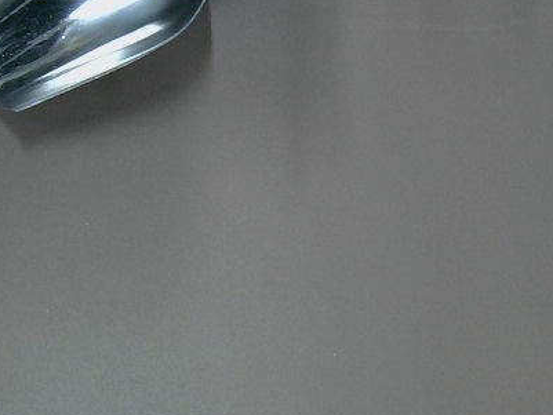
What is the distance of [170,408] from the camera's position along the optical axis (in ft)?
1.174

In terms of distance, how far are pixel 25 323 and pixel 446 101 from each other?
0.276m

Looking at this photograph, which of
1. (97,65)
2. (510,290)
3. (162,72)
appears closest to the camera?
(97,65)

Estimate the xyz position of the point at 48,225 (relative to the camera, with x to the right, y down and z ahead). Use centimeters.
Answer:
(-12.4, 1.0, 33.9)

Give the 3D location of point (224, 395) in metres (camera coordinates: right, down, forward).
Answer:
(-0.030, 0.107, 0.365)

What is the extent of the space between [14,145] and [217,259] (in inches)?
5.03

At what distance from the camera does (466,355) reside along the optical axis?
40.0cm

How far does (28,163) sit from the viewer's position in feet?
1.102

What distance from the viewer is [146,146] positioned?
35.1 cm

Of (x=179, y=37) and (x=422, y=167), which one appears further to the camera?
(x=422, y=167)

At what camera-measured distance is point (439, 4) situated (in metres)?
0.391

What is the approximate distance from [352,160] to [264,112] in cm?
6.0

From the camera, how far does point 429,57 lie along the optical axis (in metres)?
0.390

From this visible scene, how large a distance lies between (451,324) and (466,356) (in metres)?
0.022

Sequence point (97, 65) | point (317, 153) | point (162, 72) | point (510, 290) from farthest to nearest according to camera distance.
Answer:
point (510, 290) → point (317, 153) → point (162, 72) → point (97, 65)

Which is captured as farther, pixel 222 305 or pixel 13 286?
pixel 222 305

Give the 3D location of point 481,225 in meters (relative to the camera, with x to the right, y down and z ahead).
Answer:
(0.125, 0.011, 0.401)

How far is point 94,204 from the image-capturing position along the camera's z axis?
0.345m

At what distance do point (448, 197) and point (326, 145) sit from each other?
8.3 cm

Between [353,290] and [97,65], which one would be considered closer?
[97,65]

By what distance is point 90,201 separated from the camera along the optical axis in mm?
344

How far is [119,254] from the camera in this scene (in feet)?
1.145

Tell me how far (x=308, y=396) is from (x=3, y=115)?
0.235 m
